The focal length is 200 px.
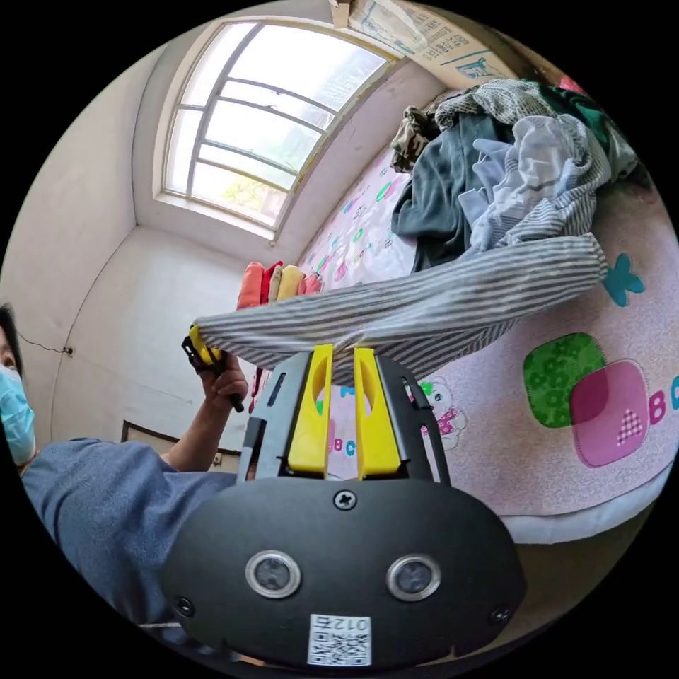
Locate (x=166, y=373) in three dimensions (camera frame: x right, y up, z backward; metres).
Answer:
(-1.854, -0.291, -1.626)

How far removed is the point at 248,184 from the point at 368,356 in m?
2.705

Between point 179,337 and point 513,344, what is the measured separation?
2614mm

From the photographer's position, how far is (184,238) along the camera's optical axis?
2056mm

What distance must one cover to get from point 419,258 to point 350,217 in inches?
39.64

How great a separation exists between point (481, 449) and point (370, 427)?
0.307 m

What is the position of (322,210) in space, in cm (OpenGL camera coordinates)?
(-20.0, 143.5, -183.5)

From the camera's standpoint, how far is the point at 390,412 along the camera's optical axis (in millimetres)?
76

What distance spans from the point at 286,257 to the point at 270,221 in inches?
21.20

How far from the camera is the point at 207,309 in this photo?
6.875 ft

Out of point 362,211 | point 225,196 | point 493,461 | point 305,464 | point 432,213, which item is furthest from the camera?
point 225,196

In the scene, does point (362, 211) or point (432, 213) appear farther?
point (362, 211)

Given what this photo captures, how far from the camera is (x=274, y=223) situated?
2209mm

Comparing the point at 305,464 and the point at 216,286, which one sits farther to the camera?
the point at 216,286

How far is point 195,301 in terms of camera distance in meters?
2.019

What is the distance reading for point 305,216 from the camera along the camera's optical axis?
190.4 centimetres

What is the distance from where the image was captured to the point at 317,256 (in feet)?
5.478

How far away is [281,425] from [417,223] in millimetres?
602

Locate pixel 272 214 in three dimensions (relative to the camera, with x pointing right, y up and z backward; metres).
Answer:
(-0.868, 1.661, -2.133)

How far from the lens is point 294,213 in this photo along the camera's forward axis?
6.159 ft

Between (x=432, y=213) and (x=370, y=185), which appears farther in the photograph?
(x=370, y=185)

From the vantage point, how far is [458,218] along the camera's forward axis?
0.355 meters

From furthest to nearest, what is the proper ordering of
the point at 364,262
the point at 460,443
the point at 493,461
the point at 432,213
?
the point at 364,262 > the point at 432,213 > the point at 460,443 > the point at 493,461
